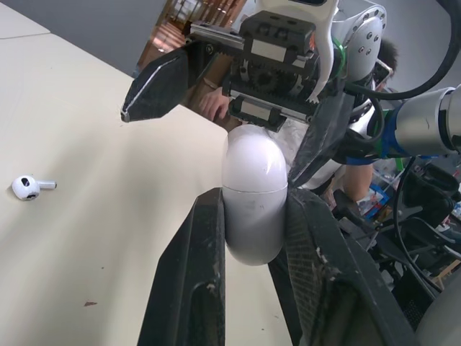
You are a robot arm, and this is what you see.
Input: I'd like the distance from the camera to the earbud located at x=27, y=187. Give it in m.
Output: 0.209 m
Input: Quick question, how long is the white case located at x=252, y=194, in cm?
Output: 4.5 cm
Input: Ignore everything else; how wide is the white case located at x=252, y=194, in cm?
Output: 1.9 cm
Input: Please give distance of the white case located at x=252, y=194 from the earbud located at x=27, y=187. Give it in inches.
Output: 7.9 in
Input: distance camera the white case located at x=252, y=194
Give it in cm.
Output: 8.3 cm
